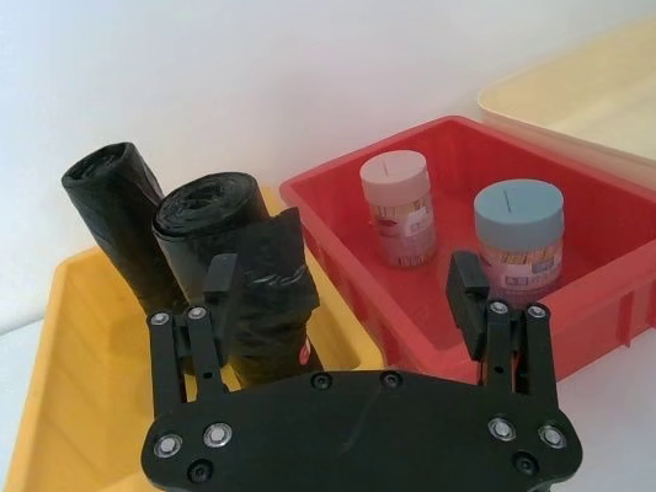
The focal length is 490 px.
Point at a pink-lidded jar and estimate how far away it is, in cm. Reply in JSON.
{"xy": [396, 183], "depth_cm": 37.2}
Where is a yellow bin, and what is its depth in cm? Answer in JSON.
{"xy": [88, 411], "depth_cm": 31.9}
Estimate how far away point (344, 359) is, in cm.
26.5
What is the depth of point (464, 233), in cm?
44.1
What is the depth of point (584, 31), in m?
0.565
